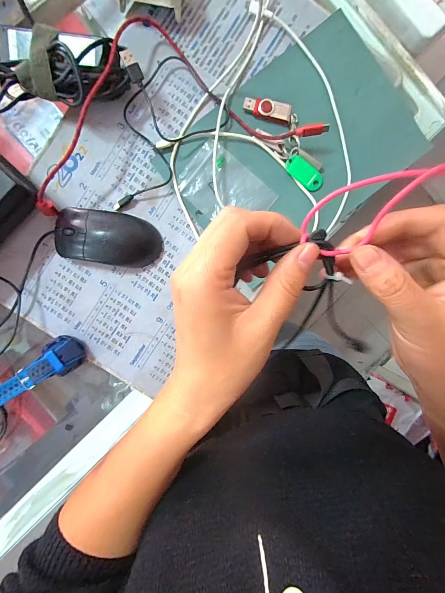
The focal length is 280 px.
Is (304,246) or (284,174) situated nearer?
(304,246)

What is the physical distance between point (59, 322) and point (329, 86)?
16.11 inches

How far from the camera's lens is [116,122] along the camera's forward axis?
0.319 meters

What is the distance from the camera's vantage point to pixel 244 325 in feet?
0.467

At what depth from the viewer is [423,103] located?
0.334 meters

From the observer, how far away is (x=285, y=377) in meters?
0.339

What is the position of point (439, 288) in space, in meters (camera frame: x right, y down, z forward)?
(0.115, -0.004, 0.151)

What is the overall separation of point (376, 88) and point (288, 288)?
1.070 ft

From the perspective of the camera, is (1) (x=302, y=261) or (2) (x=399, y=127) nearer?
(1) (x=302, y=261)

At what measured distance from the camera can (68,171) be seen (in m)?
0.319

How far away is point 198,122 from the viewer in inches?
12.51

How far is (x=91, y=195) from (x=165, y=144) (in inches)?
3.99

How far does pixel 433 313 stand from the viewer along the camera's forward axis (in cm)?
14.5

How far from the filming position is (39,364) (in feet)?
1.004

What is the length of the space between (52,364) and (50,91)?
10.86 inches

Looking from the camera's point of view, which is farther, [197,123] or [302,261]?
[197,123]

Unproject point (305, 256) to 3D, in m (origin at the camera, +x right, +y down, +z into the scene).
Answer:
(0.042, -0.021, 0.144)

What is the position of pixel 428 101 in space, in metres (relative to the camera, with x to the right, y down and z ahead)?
(0.242, -0.229, 0.333)

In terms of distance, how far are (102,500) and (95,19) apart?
0.628 m

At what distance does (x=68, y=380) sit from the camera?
58.1 cm

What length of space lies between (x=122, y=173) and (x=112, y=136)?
41 mm
